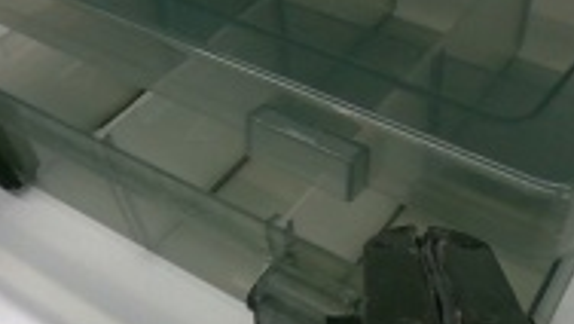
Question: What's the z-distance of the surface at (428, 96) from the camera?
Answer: The depth is 15.5 centimetres.

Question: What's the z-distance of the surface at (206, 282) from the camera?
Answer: The depth is 16.9 centimetres.

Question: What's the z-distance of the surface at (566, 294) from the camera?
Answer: The depth is 15.4 centimetres.

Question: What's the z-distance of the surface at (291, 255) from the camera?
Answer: The depth is 11.0 centimetres.

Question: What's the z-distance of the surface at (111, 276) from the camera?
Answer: The depth is 17.4 centimetres.

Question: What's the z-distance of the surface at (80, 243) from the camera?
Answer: The depth is 18.3 centimetres.

